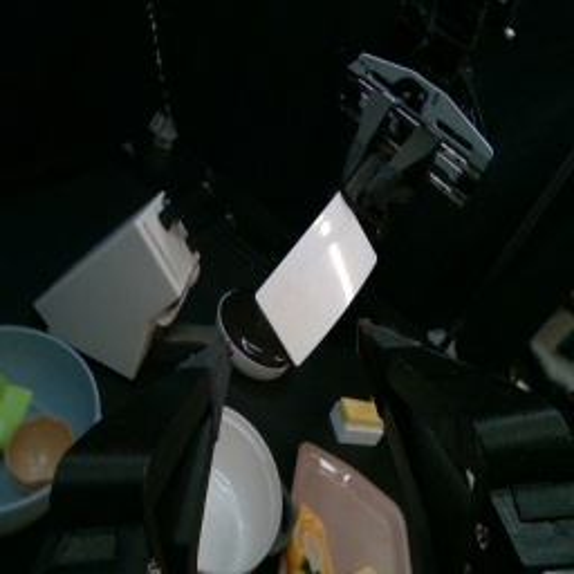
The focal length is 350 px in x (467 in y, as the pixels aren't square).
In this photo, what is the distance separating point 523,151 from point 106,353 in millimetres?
831

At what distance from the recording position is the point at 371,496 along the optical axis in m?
0.432

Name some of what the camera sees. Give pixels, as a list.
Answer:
- cleaver (321, 270)

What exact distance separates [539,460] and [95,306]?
0.354 meters

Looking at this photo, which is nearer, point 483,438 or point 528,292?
point 483,438

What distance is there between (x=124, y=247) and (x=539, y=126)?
81.4 cm

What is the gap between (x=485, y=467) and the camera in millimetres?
71

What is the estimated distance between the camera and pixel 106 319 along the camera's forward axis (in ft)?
1.110

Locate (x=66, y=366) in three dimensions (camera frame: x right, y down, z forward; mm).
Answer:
(-184, 48, 288)

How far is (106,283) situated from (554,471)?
341 mm

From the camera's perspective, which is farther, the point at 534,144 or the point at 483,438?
the point at 534,144

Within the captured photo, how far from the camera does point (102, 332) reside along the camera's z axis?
343 millimetres

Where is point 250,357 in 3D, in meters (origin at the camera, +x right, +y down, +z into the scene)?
(-0.049, 0.065, 0.452)

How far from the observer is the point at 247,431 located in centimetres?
33.1

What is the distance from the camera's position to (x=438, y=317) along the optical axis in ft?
2.893

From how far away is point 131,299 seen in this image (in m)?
0.328

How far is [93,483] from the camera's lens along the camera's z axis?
6.9 centimetres
